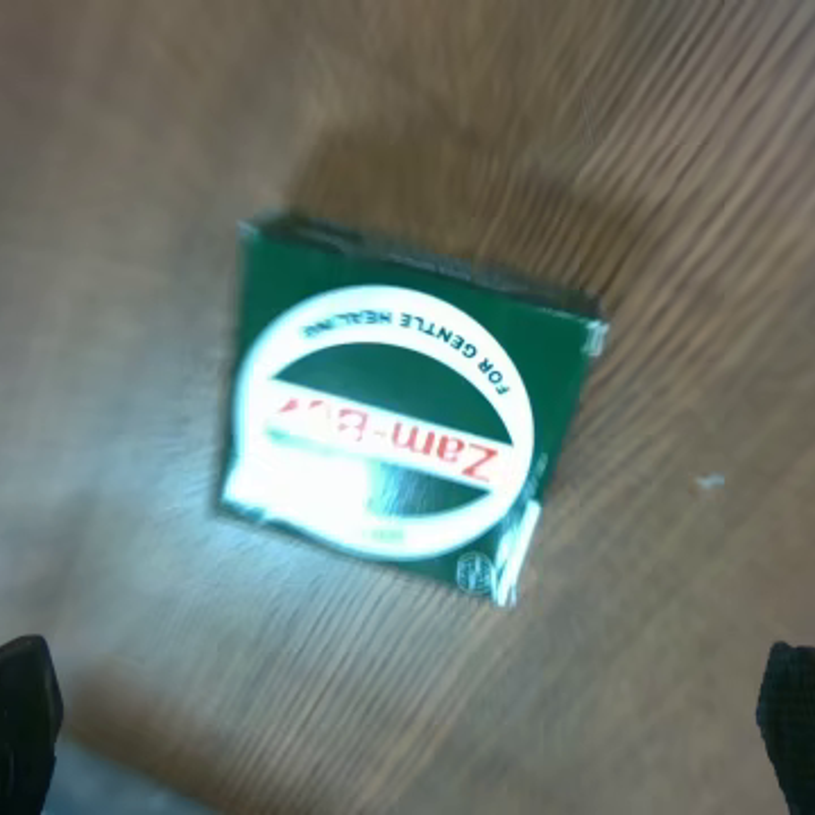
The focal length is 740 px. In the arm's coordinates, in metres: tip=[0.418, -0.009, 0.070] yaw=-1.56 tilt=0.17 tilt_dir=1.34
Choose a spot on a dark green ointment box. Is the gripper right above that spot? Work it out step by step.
Dark green ointment box: at (417, 358)
Spot straight below the gripper: (488, 427)
Gap right in the picture ≈ -0.012 m
Gap up in the picture ≈ 0.024 m
Picture right, in the arm's axes = (cos(yaw), sin(yaw)) = (cos(-1.56), sin(-1.56)) = (0.011, -1.000)
Picture up, in the arm's axes = (-sin(yaw), cos(yaw)) = (1.000, 0.011)
Move = gap right * picture right + gap up * picture up = -0.012 * (0.011, -1.000) + 0.024 * (1.000, 0.011) = (0.024, 0.012) m
Goal = tip + move = (0.418, -0.009) + (0.024, 0.012) = (0.442, 0.003) m
Length of the move = sqrt(0.024^2 + 0.012^2) = 0.027 m
Lined up (within 0.02 m)? 0.027 >= 0.02, so no
